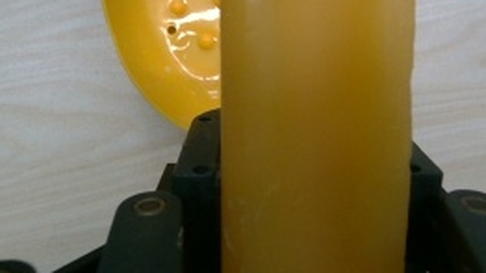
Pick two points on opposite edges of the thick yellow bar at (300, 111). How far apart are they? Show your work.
Actual span ≈ 3.1 cm
Opposite edges: (223, 111), (409, 111)
Apparent span = 409 - 223 = 186 px
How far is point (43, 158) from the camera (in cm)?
20.9
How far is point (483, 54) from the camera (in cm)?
23.6
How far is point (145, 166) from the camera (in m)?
0.21
